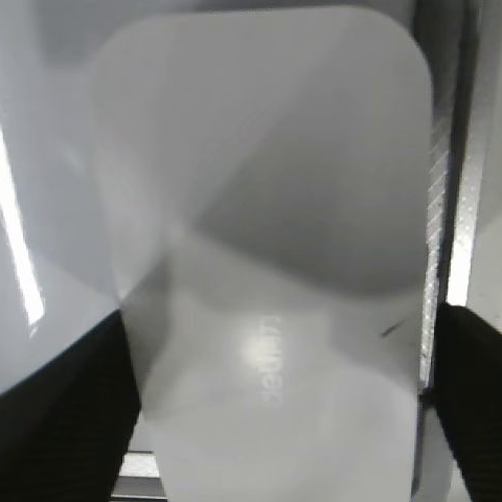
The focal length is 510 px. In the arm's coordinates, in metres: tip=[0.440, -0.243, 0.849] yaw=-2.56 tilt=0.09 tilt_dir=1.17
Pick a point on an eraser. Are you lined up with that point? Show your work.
Eraser: at (269, 261)
Where the gripper would land: (287, 339)
Gap right in the picture ≈ -0.003 m
Gap up in the picture ≈ 0.026 m
Picture right, in the arm's axes = (cos(yaw), sin(yaw)) = (cos(-2.56), sin(-2.56)) = (-0.836, -0.549)
Picture up, in the arm's axes = (-sin(yaw), cos(yaw)) = (0.549, -0.836)
Move = gap right × picture right + gap up × picture up = -0.003 × (-0.836, -0.549) + 0.026 × (0.549, -0.836) = (0.017, -0.020) m
Target = tip + move = (0.440, -0.243) + (0.017, -0.020) = (0.457, -0.263) m
Distance to move = √(0.017² + (-0.020)²) = 0.026 m
Lined up (within 0.02 m)? 0.026 ≥ 0.02, so no
